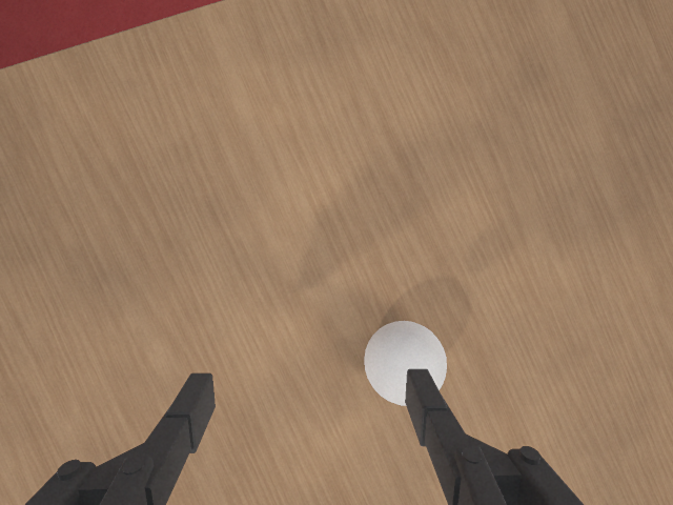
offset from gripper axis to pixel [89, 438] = Left 10.8 cm, then down 4.9 cm
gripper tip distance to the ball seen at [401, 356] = 4.7 cm
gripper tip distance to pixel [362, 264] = 8.0 cm
